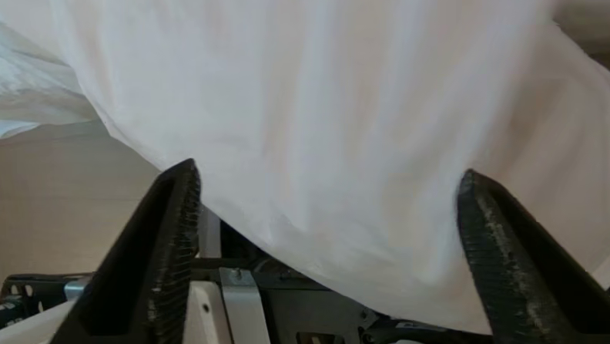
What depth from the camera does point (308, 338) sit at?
1.528 ft

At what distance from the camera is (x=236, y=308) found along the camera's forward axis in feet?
1.65

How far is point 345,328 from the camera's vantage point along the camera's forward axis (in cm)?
44.2

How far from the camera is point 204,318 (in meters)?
0.52
